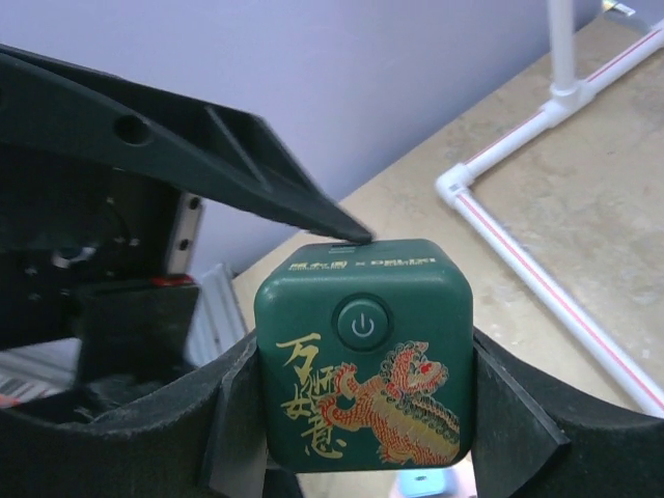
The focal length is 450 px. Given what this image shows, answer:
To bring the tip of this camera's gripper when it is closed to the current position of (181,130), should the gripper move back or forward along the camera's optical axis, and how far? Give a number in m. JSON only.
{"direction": "forward", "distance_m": 0.022}

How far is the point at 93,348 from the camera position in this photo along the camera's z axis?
192 millimetres

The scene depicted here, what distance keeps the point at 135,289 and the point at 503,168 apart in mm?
517

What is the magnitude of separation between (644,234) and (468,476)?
31.6 centimetres

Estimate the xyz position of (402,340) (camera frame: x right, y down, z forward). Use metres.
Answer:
(0.018, 0.023, 0.112)

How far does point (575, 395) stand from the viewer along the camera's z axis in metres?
0.080

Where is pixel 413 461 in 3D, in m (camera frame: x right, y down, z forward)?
(0.021, 0.055, 0.113)

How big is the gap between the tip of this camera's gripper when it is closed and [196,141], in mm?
97

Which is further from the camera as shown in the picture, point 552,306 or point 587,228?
point 587,228

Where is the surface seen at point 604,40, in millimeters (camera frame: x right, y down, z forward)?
(399, -306, 624)

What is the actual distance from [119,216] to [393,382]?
0.447 ft

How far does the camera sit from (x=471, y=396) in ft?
0.366

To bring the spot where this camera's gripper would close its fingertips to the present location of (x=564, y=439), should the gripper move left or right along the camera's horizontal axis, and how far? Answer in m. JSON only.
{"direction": "right", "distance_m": 0.019}

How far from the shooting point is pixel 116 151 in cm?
13.7

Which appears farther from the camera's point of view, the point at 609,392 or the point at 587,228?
the point at 587,228

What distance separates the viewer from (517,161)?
585mm

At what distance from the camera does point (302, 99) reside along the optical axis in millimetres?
610

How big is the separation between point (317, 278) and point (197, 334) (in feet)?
2.052

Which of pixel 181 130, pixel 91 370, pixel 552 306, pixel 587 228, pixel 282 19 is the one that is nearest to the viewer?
pixel 181 130

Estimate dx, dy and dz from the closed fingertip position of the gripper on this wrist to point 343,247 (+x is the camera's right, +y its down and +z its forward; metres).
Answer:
(-0.009, -0.029, 0.000)

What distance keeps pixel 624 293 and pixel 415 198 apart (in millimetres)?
294

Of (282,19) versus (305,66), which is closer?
(282,19)

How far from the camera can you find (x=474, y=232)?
0.559 m

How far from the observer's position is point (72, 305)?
7.53 inches

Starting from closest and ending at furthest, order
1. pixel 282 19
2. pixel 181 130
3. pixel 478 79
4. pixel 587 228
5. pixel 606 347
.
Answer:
pixel 181 130 < pixel 606 347 < pixel 587 228 < pixel 282 19 < pixel 478 79

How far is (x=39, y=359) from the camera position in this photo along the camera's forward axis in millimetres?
655

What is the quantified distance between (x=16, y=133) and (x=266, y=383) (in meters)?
0.094
